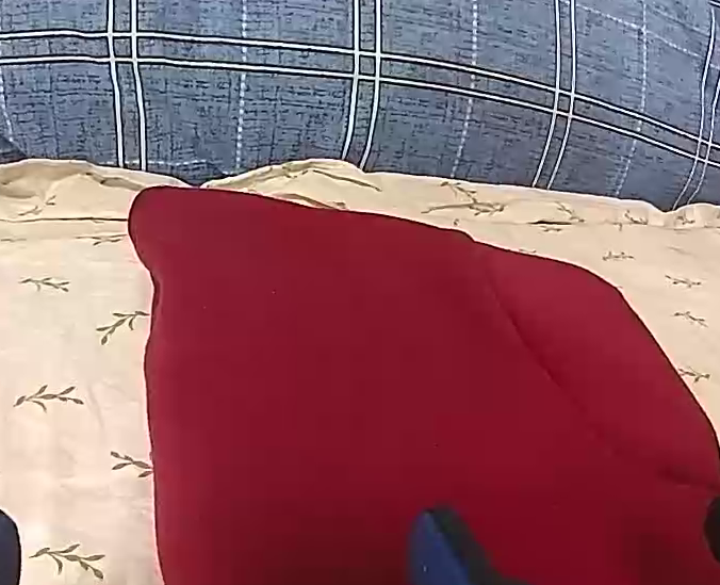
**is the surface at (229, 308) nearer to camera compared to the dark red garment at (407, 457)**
No.

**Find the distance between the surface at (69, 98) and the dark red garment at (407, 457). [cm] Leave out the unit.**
29.8

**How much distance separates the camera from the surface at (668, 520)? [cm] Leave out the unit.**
16.7

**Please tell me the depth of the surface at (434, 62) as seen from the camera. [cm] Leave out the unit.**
41.6

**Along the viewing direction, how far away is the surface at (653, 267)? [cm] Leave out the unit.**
41.2

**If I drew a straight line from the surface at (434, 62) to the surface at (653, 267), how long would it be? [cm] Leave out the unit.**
19.7

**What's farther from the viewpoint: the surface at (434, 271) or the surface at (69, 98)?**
surface at (69, 98)

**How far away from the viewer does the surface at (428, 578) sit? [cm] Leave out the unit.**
10.5

